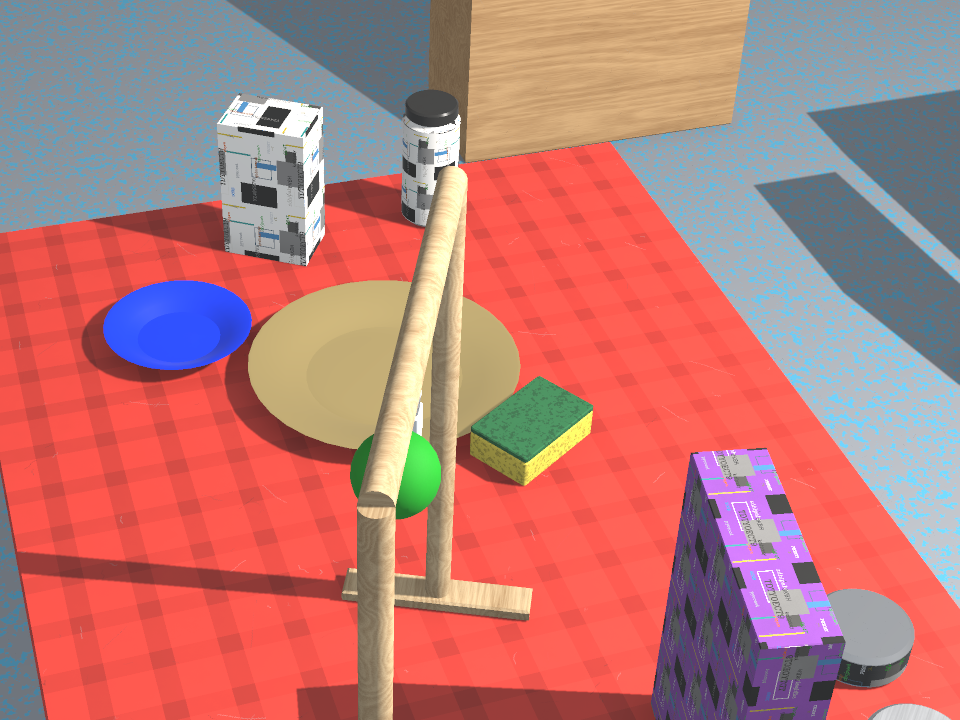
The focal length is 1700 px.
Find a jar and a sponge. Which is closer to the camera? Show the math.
Jar: pixel (427, 148), depth ≈ 181.9 cm
Sponge: pixel (531, 430), depth ≈ 157.5 cm
Depths: 157.5 < 181.9
Closer: sponge
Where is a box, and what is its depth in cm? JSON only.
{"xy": [743, 602], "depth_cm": 109.2}
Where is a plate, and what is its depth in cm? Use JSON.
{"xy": [350, 356], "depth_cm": 169.9}
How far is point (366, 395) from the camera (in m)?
1.653
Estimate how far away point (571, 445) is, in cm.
160.5
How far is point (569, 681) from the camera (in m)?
1.387
